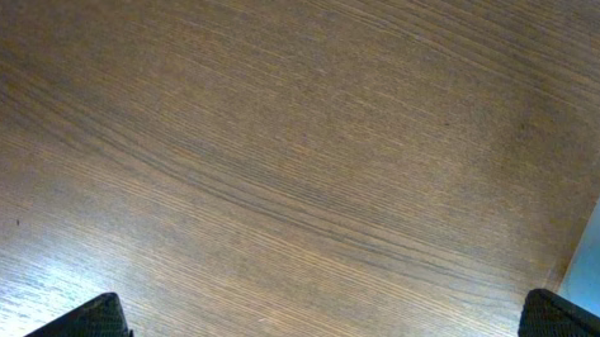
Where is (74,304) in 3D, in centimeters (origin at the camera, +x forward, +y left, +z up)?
(34.6, 18.3, -11.1)

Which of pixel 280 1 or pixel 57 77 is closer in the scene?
pixel 280 1

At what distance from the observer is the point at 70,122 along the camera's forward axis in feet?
1.103

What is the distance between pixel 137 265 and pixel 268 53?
0.647 feet

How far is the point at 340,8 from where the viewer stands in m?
0.307

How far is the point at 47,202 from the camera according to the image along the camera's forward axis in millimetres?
343

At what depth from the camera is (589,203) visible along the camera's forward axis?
296 millimetres

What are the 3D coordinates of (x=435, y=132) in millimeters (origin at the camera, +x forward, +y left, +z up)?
(305, -103, 27)

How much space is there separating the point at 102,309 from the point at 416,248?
0.262 m

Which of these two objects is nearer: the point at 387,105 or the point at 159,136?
the point at 387,105

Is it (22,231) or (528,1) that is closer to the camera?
(528,1)

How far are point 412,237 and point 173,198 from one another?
0.622 feet

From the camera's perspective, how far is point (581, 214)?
0.974ft

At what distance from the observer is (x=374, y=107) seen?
30.9 centimetres

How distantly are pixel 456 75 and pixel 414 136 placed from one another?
0.055 m

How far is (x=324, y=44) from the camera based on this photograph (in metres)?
0.310

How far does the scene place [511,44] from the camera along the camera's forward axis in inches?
11.60

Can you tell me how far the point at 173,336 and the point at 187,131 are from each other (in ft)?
0.545

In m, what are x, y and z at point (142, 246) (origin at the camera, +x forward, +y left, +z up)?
(0.336, 0.124, -0.062)

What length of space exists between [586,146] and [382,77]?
0.162 metres

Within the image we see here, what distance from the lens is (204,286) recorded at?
0.333 metres
